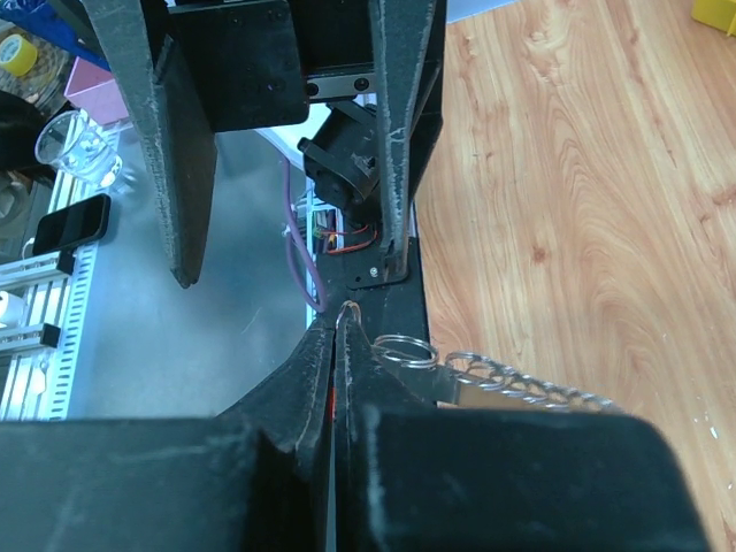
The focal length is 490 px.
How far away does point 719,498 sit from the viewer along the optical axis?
1.254 ft

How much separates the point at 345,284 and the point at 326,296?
0.083ft

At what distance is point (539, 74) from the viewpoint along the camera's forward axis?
57.1cm

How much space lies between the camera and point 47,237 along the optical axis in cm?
72.0

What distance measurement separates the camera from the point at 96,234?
0.688 m

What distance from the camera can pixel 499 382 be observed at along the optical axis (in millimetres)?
460

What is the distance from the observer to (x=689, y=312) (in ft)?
1.424

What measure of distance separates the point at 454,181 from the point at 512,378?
22.3 cm

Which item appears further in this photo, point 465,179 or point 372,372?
point 465,179

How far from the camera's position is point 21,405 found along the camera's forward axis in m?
0.630

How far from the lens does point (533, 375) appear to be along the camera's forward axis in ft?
1.488

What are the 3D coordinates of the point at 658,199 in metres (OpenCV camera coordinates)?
(0.270, -0.071, 0.477)

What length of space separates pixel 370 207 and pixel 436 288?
0.351 ft

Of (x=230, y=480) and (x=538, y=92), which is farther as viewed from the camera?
(x=538, y=92)

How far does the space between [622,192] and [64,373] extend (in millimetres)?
694

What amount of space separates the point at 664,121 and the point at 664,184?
0.237 feet

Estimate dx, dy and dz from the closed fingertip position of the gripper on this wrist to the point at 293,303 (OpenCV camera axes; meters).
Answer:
(-0.068, 0.013, 0.407)

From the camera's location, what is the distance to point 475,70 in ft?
1.972

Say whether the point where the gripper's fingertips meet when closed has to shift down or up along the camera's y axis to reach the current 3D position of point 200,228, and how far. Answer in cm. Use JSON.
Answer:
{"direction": "up", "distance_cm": 3.3}

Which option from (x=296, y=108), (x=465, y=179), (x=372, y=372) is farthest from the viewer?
(x=465, y=179)

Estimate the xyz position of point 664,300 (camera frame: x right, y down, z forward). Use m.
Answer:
(0.256, 0.021, 0.444)

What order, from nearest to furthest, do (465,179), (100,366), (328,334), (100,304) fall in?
(328,334), (465,179), (100,366), (100,304)

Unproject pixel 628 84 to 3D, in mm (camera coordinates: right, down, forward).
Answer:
(272, -201, 531)

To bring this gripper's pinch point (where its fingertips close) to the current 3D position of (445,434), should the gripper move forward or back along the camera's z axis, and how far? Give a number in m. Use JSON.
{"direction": "back", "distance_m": 0.115}

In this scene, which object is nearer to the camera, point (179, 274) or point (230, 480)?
point (230, 480)

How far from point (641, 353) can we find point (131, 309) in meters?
0.579

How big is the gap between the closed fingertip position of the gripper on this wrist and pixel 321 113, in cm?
34.5
